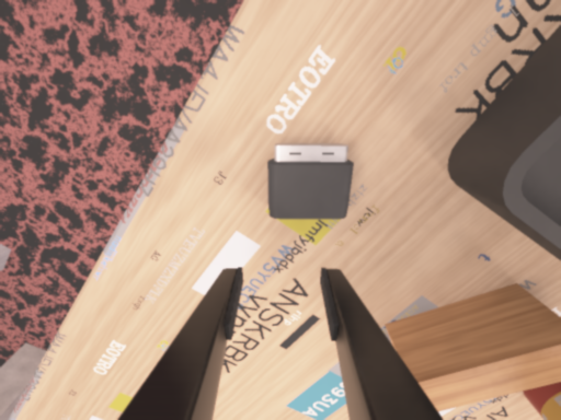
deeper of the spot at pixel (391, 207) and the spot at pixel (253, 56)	The spot at pixel (391, 207).
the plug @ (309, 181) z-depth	11.5 centimeters.
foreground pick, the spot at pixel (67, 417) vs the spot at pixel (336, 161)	The spot at pixel (336, 161).
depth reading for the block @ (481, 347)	13.4 centimeters.
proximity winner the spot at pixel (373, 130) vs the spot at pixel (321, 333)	The spot at pixel (373, 130).
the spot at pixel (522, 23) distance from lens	10.2 centimeters.
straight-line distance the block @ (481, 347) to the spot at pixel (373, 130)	12.5 centimeters.
